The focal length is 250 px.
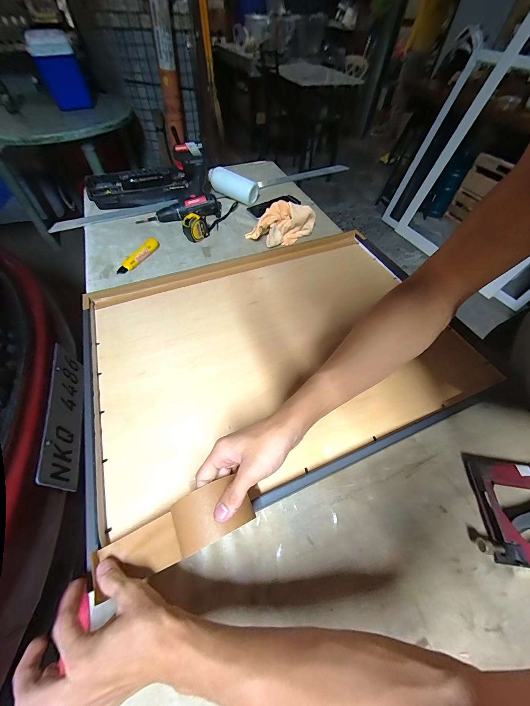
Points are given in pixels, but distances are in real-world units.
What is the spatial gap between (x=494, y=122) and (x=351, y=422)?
2371mm

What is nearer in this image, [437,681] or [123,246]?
[437,681]

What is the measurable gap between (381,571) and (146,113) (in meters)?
2.54

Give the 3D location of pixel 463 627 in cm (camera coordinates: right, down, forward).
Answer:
(22.5, 31.0, 28.6)

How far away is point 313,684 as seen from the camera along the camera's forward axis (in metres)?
0.18

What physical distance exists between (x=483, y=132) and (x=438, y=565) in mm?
2494

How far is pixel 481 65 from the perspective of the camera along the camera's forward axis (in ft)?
5.25

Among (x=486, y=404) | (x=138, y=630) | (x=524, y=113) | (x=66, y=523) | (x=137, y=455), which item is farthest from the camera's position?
(x=524, y=113)

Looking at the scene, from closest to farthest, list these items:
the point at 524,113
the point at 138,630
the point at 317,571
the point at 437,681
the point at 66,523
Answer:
the point at 437,681 → the point at 138,630 → the point at 317,571 → the point at 66,523 → the point at 524,113

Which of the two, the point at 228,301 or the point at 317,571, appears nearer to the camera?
the point at 317,571

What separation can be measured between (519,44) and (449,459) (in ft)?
7.68

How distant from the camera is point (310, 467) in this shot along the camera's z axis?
1.213 ft

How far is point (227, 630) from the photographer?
226 mm

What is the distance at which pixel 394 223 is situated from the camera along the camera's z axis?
7.163ft

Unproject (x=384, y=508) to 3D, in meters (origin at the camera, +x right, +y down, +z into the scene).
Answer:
(0.169, 0.220, 0.358)

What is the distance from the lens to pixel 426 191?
194.4cm

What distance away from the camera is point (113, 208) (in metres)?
0.79

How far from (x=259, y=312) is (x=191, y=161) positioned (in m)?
0.59

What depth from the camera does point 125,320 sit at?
52.5 cm

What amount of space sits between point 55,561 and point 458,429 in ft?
2.77

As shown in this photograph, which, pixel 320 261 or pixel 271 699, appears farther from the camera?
pixel 320 261

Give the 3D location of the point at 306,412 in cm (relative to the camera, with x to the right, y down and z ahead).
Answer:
(4.4, 6.2, 26.6)

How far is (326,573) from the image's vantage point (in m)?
0.32
